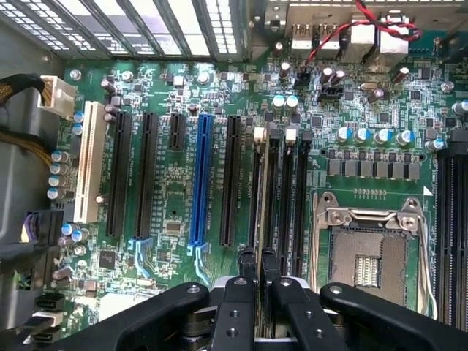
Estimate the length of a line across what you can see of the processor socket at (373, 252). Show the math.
Real size ≈ 7.4 cm
Edge pixels: (311, 248), (427, 256)
Size in pixels = √((427 - 311)² + (256 - 248)²) = 116 px
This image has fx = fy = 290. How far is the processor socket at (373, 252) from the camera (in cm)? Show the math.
Distance from the camera = focal length × real size / size in pixels = 290 × 7.4 / 116 = 18.5 cm
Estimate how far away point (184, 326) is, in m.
0.096
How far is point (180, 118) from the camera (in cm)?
20.1
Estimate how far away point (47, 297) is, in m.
0.205
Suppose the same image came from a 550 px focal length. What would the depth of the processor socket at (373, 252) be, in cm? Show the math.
Distance from the camera = focal length × real size / size in pixels = 550 × 7.4 / 116 = 35.1 cm
